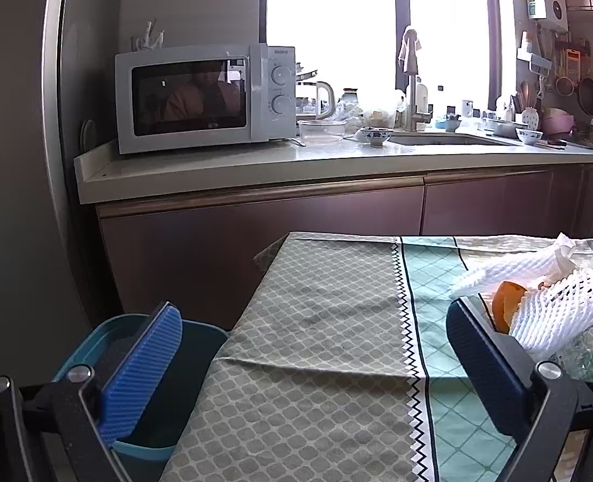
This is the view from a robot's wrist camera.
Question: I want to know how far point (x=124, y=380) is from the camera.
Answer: Depth: 75 mm.

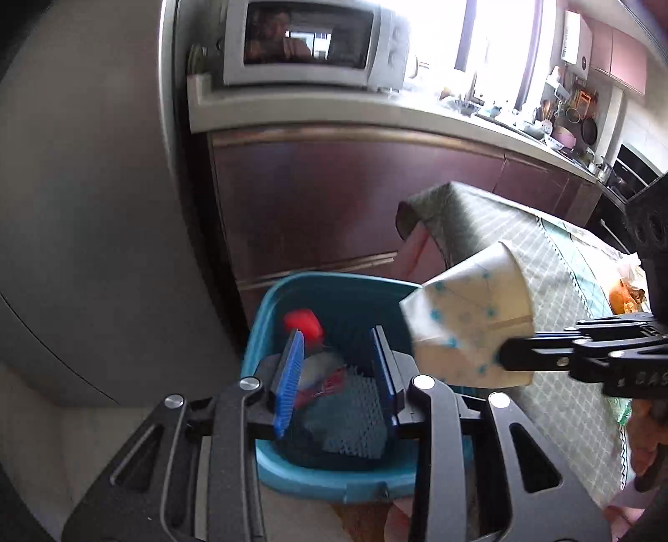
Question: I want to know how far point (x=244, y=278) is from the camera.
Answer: Depth: 555 mm.

